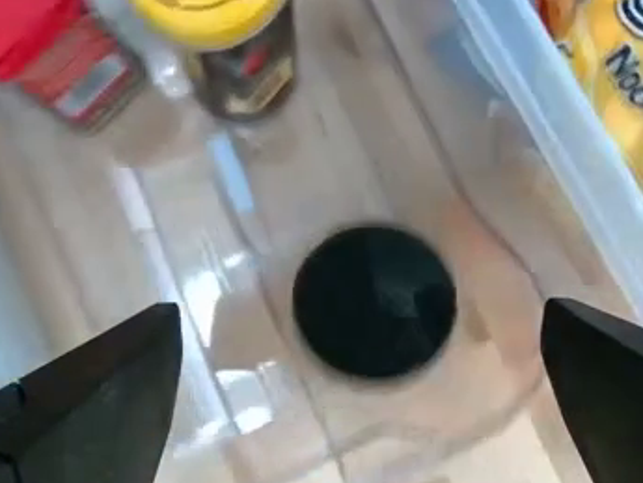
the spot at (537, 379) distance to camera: 28 centimetres
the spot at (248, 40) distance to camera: 18 centimetres
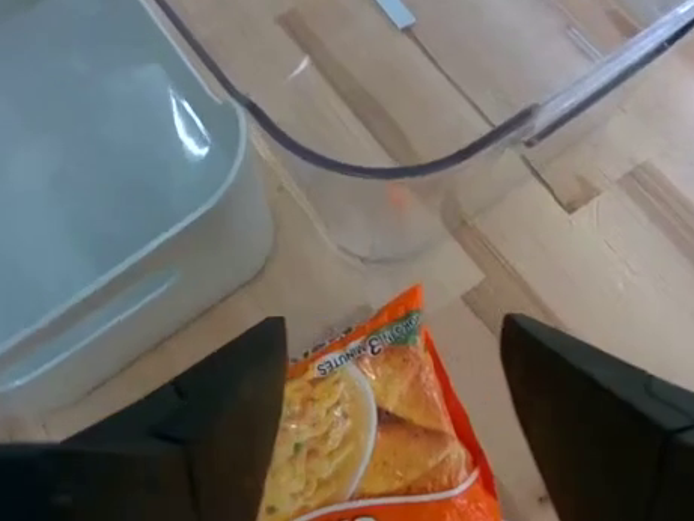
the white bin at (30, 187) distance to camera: 22 centimetres
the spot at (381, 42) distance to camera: 23 centimetres
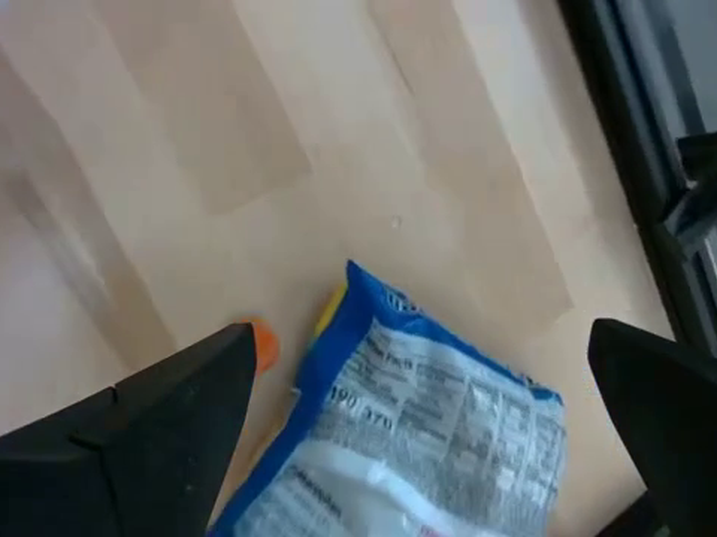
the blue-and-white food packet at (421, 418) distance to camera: 18 centimetres
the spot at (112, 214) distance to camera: 18 centimetres
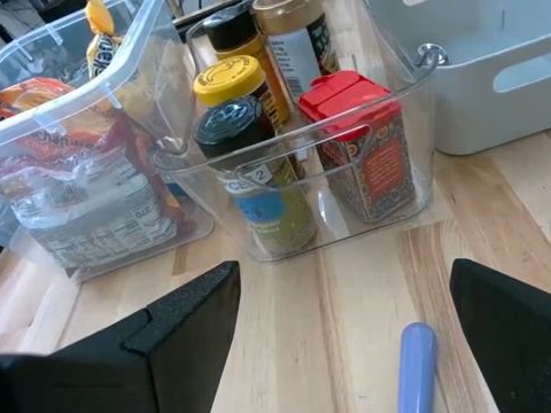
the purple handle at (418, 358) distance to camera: 18 centimetres
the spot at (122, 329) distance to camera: 7 centimetres
